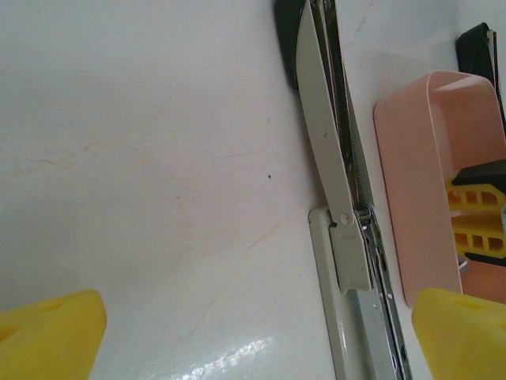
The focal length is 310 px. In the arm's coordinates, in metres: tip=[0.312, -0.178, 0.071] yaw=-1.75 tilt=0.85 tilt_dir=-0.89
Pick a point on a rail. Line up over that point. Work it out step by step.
Rail: at (378, 305)
Going straight down, the gripper lands at: (184, 285)
Gap right in the picture ≈ 0.099 m
Gap up in the picture ≈ -0.017 m
Picture right, in the arm's axes = (cos(yaw), sin(yaw)) = (cos(-1.75), sin(-1.75)) = (-0.178, -0.984)
Picture up, in the arm's axes = (-sin(yaw), cos(yaw)) = (0.984, -0.178)
Move = gap right × picture right + gap up × picture up = 0.099 × (-0.178, -0.984) + (-0.017) × (0.984, -0.178) = (-0.034, -0.094) m
Target = tip + move = (0.312, -0.178) + (-0.034, -0.094) = (0.278, -0.272) m
Distance to move = √((-0.034)² + (-0.094)²) = 0.100 m
Lined up before the move (within 0.02 m)? 0.100 ≥ 0.02, so no
